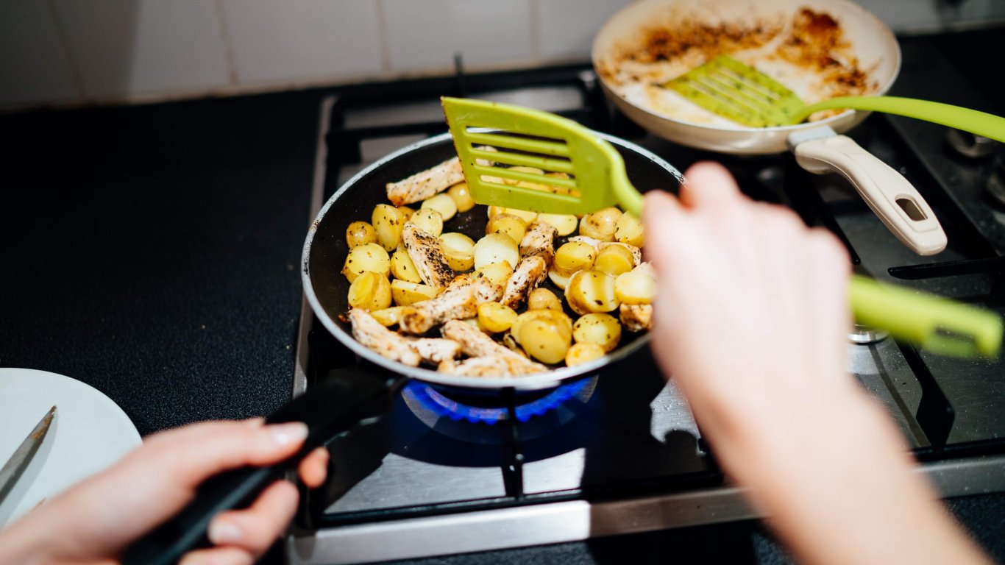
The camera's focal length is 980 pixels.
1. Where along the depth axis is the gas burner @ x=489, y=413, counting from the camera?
67.2 centimeters
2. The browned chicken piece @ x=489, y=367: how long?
6.9 centimeters
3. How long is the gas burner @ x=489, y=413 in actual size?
12.1 centimeters
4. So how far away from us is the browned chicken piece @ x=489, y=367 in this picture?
61.5 centimeters
